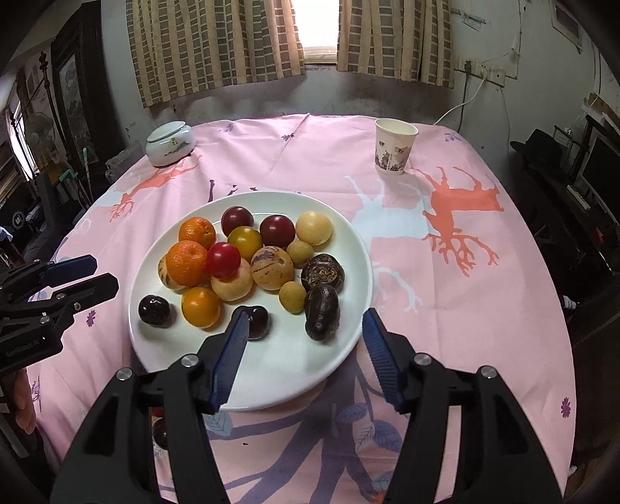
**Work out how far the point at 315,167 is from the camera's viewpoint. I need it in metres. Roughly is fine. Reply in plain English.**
From the lens, the point at 315,167 is about 0.40 m away.

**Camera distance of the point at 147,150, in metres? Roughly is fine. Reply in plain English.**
Looking through the camera, the point at 147,150 is about 0.46 m away.

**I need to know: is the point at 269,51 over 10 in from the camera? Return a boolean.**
true

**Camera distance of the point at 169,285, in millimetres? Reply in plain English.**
From where the picture was taken, the point at 169,285 is about 220 mm away.

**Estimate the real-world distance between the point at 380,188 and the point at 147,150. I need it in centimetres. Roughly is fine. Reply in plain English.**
The straight-line distance between the point at 380,188 and the point at 147,150 is 55 cm.

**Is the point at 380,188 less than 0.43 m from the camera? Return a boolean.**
true

